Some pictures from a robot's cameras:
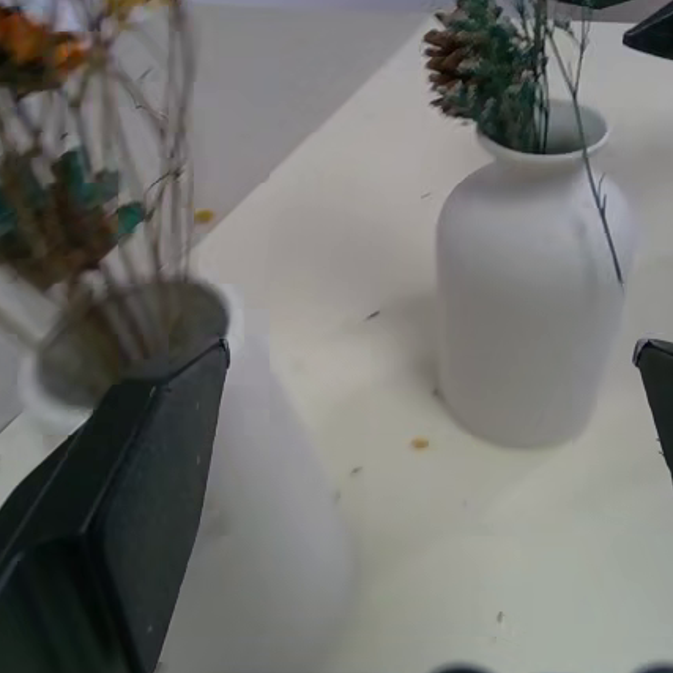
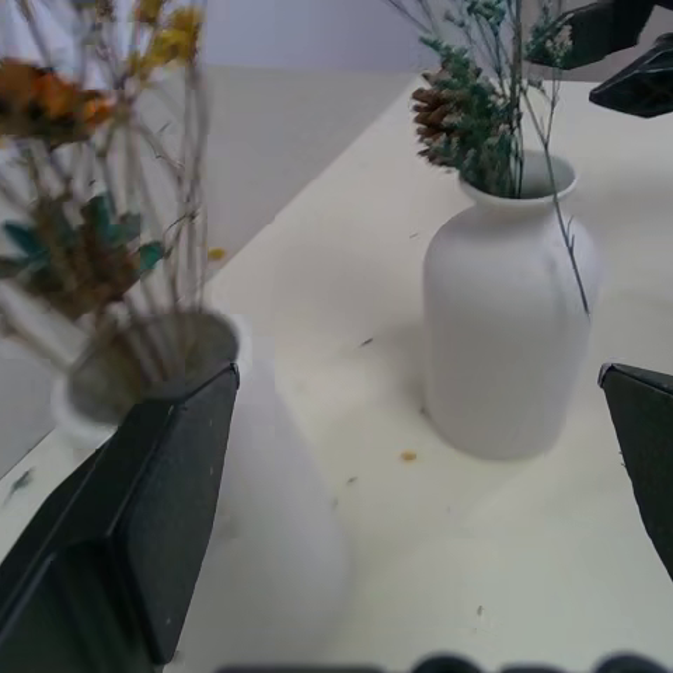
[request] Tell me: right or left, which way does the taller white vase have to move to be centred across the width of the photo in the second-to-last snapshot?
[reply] left
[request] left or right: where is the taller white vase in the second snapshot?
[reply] right
